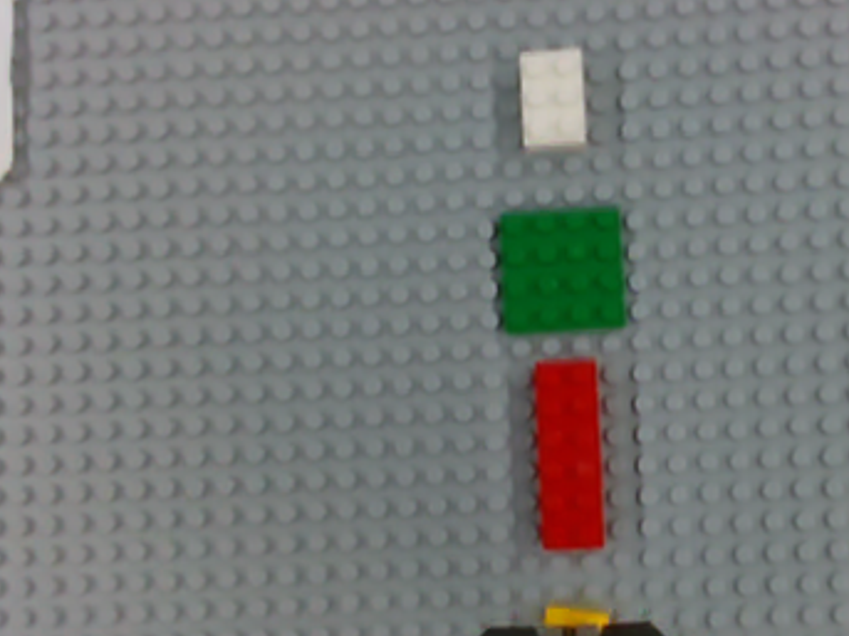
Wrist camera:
If the photo were a map with north at the top, would the square green block at x=560, y=246 be north of the long red block at x=565, y=377?
Yes.
Sorting the square green block at x=560, y=246 and the long red block at x=565, y=377 by pixel row counted from the top, smallest first, which ends up first in the list: the square green block at x=560, y=246 or the long red block at x=565, y=377?
The square green block.
Would a person facing the camera need to reach to their left to get the square green block at x=560, y=246?
Yes.
If the camera pans right, will the square green block at x=560, y=246 drift toward the middle of the frame?
Yes.
